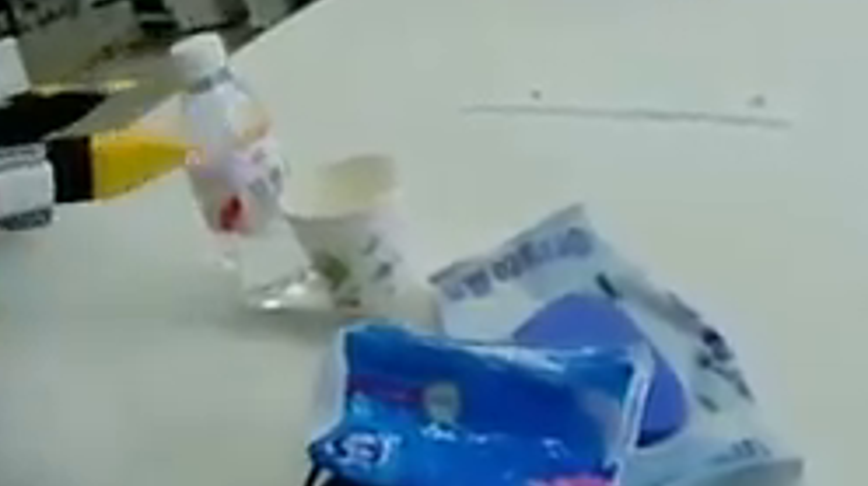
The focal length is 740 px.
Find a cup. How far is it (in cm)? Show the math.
Pixel: (348, 246)
Endpoints: (305, 251), (401, 231)
Apparent size = √((401 - 305)² + (251 - 231)²) = 98 px
Actual size ≈ 5.5 cm
Depth = focal length · actual size / apparent size = 740 · 5.5 / 98 = 41.5 cm
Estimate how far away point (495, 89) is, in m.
0.69
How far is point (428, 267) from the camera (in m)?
0.47
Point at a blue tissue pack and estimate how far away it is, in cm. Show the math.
Pixel: (509, 428)
Endpoints: (324, 405), (634, 435)
Apparent size = √((634 - 324)² + (435 - 405)²) = 311 px
Actual size ≈ 13.4 cm
Depth = focal length · actual size / apparent size = 740 · 13.4 / 311 = 31.9 cm
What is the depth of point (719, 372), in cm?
34.8
